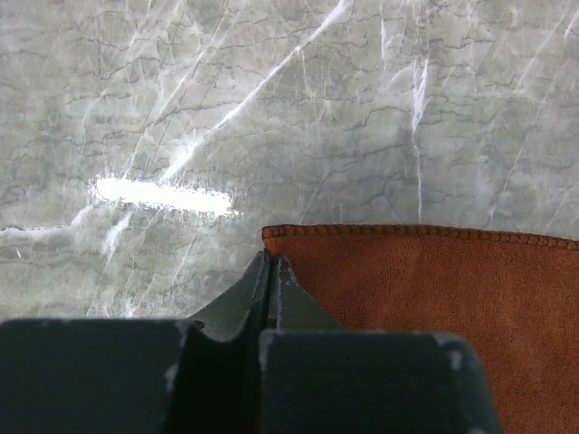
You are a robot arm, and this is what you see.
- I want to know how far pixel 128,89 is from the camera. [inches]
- 5.7 inches
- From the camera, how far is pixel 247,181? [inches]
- 6.0 inches
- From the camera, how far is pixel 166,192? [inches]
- 5.9 inches
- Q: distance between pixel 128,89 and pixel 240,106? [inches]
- 1.8 inches
